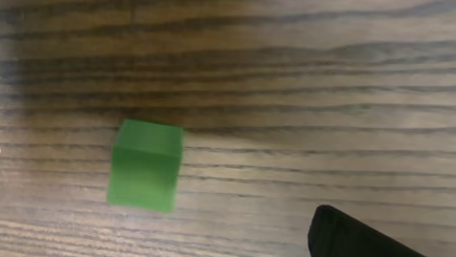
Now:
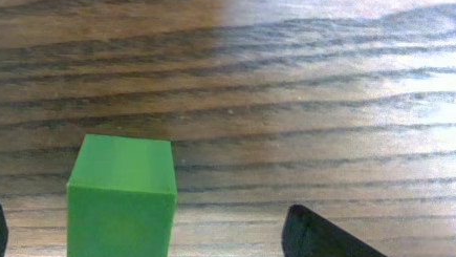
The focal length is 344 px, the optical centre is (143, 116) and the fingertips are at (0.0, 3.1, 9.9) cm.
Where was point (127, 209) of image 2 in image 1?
[149, 163]
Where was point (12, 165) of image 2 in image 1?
[72, 137]
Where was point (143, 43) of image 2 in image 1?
[168, 58]
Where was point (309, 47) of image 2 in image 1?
[282, 67]
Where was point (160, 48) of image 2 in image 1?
[180, 62]
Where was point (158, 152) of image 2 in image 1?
[172, 132]
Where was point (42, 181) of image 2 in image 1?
[91, 150]
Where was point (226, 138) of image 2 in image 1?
[223, 129]
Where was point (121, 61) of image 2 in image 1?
[152, 69]
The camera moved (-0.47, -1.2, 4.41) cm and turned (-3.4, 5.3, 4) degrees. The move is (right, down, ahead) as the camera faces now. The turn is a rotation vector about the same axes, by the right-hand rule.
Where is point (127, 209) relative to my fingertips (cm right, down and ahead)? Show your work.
Same point in image 1: (149, 163)
Lens distortion: small
With the camera's turn undone = (149, 163) rotated by (3.4, -5.3, -4) degrees = (120, 143)
Disparity in y = 143 - 209 = -66 px
Pixels from centre = 143 - 116 = 27 px
Depth = (focal length × move down - pixels from centre × move ahead) / disparity = (344 × (-1.2) - 27 × 4.41) / (-66) = (-412.8 - 119.07) / (-66) = -531.87 / (-66) = 8.1 cm
Right of the camera = (x - centre x) × depth / focal length = (127 - 143) × 8.1 / 344 = -0.4 cm
Down from the camera = (y - centre y) × depth / focal length = (209 - 116) × 8.1 / 344 = 2.2 cm
Offset = (right, down, depth) - fingertips = (-0.4, 2.2, 8.1) - (0.0, 3.1, 9.9) = (-0.4, -0.9, -1.8) cm
Between the fingers? maybe
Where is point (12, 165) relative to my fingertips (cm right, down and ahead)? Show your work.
Same point in image 1: (72, 137)
Lens distortion: small
With the camera's turn undone = (72, 137) rotated by (3.4, -5.3, -4) degrees = (39, 123)
Disparity in y = 123 - 165 = -42 px
Pixels from centre = 123 - 116 = 7 px
Depth = (focal length × move down - pixels from centre × move ahead) / disparity = (344 × (-1.2) - 7 × 4.41) / (-42) = (-412.8 - 30.87) / (-42) = -443.67 / (-42) = 10.6 cm
Right of the camera = (x - centre x) × depth / focal length = (12 - 143) × 10.6 / 344 = -4.0 cm
Down from the camera = (y - centre y) × depth / focal length = (165 - 116) × 10.6 / 344 = 1.5 cm
Offset = (right, down, depth) - fingertips = (-4.0, 1.5, 10.6) - (0.0, 3.1, 9.9) = (-4.0, -1.6, 0.7) cm
Between the fingers? maybe
